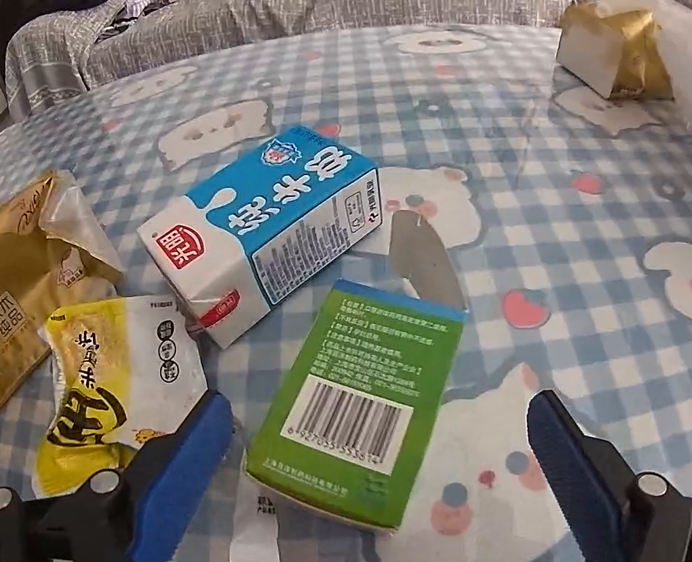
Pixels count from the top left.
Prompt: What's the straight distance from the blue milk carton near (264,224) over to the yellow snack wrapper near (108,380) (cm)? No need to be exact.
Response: ~10 centimetres

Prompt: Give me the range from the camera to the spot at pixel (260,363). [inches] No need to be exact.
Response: ~7 inches

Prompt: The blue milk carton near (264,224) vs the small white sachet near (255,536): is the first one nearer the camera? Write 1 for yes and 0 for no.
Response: 0

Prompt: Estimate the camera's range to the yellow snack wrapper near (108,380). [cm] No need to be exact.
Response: ~16 centimetres

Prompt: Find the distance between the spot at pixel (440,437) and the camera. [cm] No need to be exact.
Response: ~15 centimetres

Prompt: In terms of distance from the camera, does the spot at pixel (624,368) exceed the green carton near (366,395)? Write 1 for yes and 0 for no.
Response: 1

